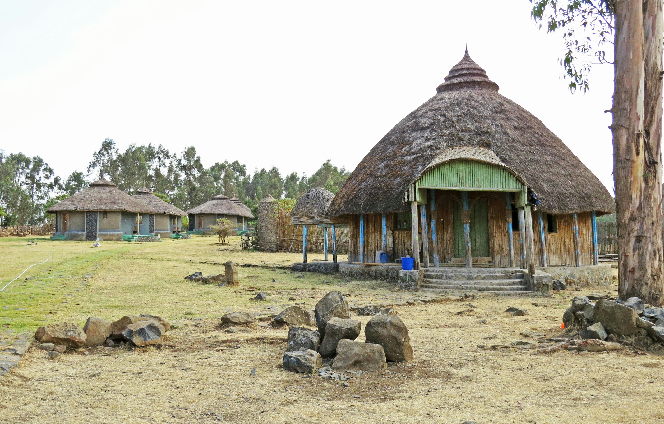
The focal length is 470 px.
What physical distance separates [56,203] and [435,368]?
138 feet

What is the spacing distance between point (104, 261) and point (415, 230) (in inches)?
474

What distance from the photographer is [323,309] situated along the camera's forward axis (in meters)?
6.34

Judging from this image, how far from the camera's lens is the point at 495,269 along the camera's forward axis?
42.6 feet

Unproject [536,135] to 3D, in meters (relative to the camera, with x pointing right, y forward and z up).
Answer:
(7.02, 16.08, 2.61)

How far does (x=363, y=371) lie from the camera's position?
4.93 m

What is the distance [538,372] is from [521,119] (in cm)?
1340

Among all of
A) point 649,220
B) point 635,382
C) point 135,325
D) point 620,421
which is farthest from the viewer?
point 649,220

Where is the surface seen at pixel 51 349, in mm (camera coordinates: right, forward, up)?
(-3370, 5629, -1647)

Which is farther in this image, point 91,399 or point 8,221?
point 8,221

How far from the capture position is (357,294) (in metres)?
11.5

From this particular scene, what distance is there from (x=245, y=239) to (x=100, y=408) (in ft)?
85.6

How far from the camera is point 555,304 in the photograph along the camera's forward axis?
34.6 feet

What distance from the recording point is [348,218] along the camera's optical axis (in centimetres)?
1788

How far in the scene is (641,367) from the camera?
5.13 meters

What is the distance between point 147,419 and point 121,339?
267 centimetres

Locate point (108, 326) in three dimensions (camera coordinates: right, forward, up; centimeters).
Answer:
(-292, 612, -150)

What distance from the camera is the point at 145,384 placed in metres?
4.57

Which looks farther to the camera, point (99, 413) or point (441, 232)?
point (441, 232)

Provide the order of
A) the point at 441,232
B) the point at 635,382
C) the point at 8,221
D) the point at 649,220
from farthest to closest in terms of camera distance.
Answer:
the point at 8,221 → the point at 441,232 → the point at 649,220 → the point at 635,382

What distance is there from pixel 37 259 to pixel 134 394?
1707cm

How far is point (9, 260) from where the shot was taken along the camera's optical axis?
17766mm

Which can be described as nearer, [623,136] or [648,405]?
[648,405]
